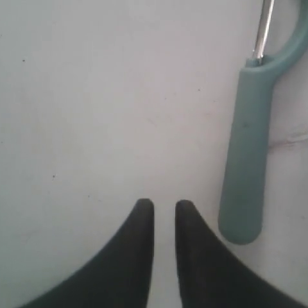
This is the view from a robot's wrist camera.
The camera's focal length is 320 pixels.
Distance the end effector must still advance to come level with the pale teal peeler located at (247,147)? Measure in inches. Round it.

2 in

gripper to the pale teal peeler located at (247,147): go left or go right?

Right

